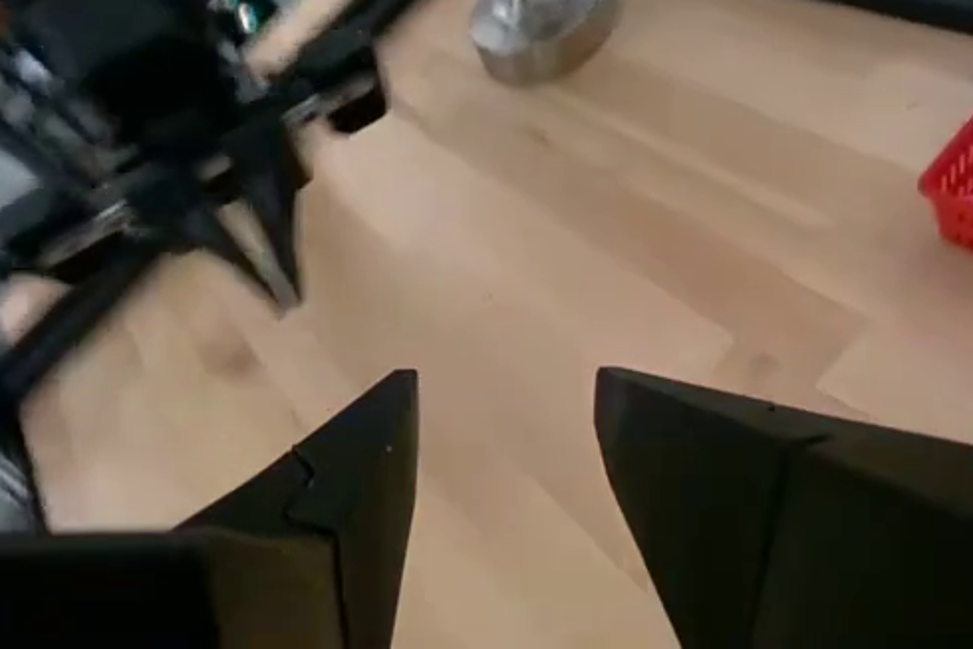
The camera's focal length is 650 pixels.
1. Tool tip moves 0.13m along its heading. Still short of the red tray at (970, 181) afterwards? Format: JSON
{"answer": true}
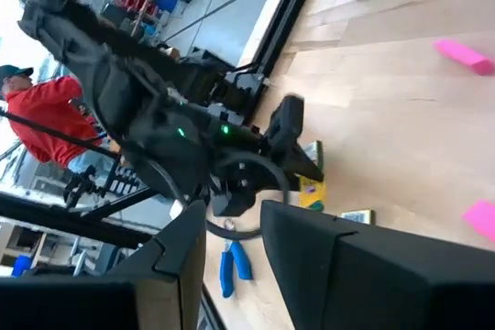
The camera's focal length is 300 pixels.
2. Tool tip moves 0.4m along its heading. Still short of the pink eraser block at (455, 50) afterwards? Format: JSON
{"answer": false}
